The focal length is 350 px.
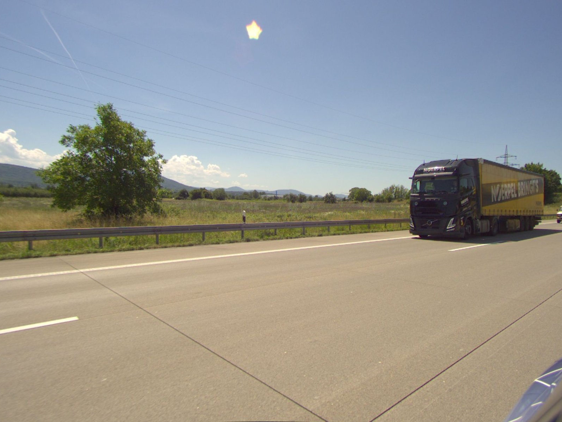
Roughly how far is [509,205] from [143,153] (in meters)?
23.0

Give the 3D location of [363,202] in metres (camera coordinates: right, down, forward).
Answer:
(16.60, -1.72, 71.47)

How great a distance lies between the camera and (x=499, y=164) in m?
19.8

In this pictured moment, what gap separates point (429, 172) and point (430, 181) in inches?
42.1

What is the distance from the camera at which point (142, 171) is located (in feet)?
86.0

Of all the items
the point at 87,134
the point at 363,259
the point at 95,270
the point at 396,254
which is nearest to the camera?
the point at 95,270

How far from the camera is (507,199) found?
67.4 ft

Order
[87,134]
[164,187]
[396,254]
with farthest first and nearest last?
[164,187] → [87,134] → [396,254]

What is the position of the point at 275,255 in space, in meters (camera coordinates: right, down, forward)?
(-0.18, 1.30, 10.61)

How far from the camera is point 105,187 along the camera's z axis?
21.1m

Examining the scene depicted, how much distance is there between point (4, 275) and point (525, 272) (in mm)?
11636

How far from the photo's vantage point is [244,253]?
10878 millimetres

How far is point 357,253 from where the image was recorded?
36.1 feet

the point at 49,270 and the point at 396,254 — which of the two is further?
the point at 396,254

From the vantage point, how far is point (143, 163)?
23135mm

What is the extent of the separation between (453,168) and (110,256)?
15111 mm

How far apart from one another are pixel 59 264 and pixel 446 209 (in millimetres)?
15600

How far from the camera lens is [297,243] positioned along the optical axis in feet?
45.4

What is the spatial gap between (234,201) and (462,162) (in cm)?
6071

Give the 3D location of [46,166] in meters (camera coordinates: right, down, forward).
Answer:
(-14.68, -2.67, 21.14)

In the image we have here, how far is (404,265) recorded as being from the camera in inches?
355

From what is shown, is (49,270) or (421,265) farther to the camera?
(421,265)

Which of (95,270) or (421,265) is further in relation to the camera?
(421,265)
